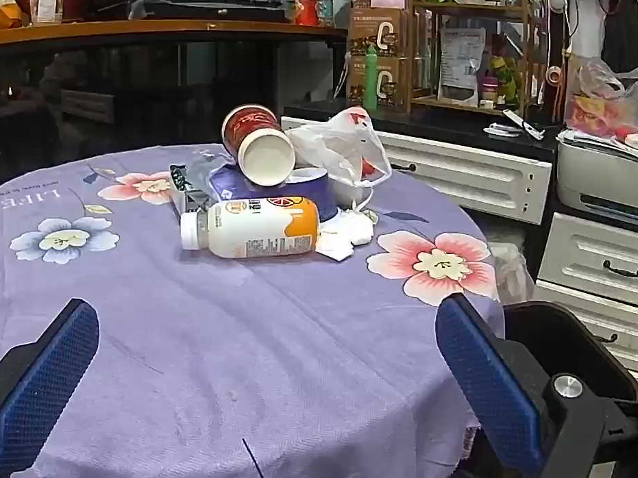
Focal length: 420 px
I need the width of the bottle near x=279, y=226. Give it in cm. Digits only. 5.9
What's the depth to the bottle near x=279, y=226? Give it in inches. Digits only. 16.5
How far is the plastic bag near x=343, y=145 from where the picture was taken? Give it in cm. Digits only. 50.7
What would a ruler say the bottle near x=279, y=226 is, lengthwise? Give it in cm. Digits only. 14.0
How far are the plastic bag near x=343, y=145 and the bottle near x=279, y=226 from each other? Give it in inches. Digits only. 5.9
